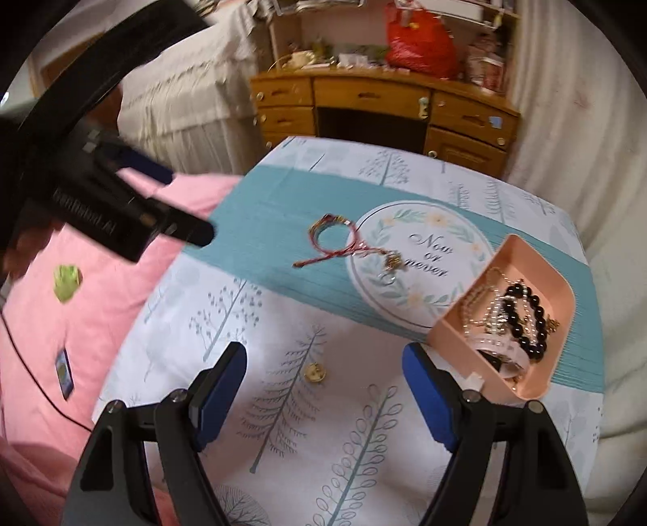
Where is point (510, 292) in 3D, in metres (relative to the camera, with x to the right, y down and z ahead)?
(0.217, 0.016, 0.230)

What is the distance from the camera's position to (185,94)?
911 mm

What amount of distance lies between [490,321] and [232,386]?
24.7 cm

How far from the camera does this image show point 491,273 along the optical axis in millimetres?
251

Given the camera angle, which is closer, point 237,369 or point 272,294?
point 237,369

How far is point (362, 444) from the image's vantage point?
180mm

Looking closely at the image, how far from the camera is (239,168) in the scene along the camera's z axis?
1.23 meters

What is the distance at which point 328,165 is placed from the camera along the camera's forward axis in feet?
1.34

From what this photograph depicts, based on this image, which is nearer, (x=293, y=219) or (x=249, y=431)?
(x=249, y=431)

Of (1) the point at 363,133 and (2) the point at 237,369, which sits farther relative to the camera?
(1) the point at 363,133

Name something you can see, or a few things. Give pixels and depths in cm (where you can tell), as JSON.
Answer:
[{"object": "black bead bracelet", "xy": [526, 320]}, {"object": "wooden desk", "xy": [384, 101], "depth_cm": 76.6}, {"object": "pink bedding", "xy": [61, 344]}, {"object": "jewelry tray", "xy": [457, 324]}, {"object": "small gold stud", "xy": [316, 372], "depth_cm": 22.0}, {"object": "printed cloth", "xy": [283, 425], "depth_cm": 19.5}]

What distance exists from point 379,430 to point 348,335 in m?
0.10

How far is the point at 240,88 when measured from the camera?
93.6 cm

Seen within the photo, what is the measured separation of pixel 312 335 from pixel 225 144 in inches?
50.78

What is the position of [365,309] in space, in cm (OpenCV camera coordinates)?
(4.2, 3.1, 25.4)

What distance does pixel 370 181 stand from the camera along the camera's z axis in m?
0.38

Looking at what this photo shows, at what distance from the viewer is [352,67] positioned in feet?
2.49

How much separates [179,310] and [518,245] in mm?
435
